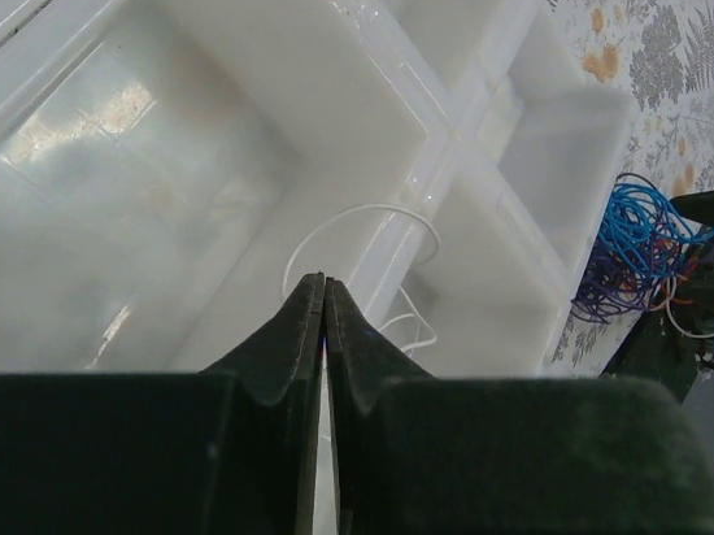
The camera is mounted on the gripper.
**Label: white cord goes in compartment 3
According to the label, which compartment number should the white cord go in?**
The white cord should go in compartment 3.

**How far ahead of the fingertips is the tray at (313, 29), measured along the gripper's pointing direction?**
76 mm.

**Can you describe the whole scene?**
Dark gripper fingers reach over a white container split into compartments, with a thin white cord near their tips. To the right, a tangled bundle of blue, purple and reddish cords lies on a pale surface printed with leaves.

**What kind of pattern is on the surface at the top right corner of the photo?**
It has a printed pattern of leaves and plants in grey and orange-brown on a pale background.

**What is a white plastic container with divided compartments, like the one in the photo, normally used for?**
It is normally used for keeping small items sorted and stored separately.

